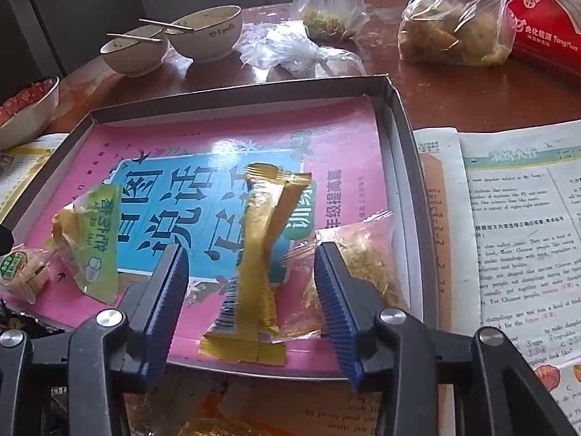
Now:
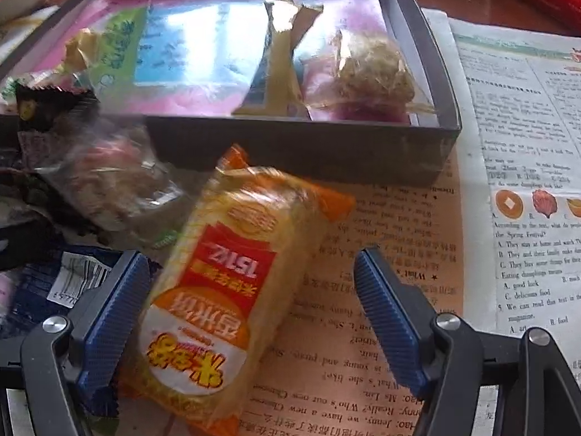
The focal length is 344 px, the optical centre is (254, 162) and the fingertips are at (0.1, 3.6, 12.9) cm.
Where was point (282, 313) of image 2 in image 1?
out of view
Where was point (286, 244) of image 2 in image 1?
out of view
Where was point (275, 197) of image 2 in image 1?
out of view
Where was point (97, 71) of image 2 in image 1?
[84, 254]
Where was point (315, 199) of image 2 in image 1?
out of view
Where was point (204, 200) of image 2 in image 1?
out of view
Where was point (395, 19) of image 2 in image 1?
[396, 158]
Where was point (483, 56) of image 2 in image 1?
[498, 183]
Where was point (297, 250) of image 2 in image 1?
out of view
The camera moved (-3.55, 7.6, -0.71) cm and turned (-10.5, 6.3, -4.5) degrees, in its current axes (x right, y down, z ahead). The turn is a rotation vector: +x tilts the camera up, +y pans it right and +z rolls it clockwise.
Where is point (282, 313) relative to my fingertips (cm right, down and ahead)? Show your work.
Same point in image 1: out of view, so can't triangulate
Depth by eye ≈ 12.0 cm
Right of the camera ≈ 1.1 cm
Down from the camera ≈ 5.7 cm
From the fingertips = (right, down, depth) − fingertips = (1.1, 5.7, 12.0) − (0.1, 3.6, 12.9) = (1.0, 2.1, -0.9) cm
Is that point where the fingertips would close? maybe
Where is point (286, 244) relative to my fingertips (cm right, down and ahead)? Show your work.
Same point in image 1: out of view, so can't triangulate
Depth by eye ≈ 12.2 cm
Right of the camera = (x − centre x) × depth ÷ focal length = (286 − 254) × 12.2 ÷ 344 = 1.1 cm
Down from the camera = (y − centre y) × depth ÷ focal length = (244 − 162) × 12.2 ÷ 344 = 2.9 cm
From the fingertips = (right, down, depth) − fingertips = (1.1, 2.9, 12.2) − (0.1, 3.6, 12.9) = (1.0, -0.7, -0.7) cm
Is that point where the fingertips would close? yes
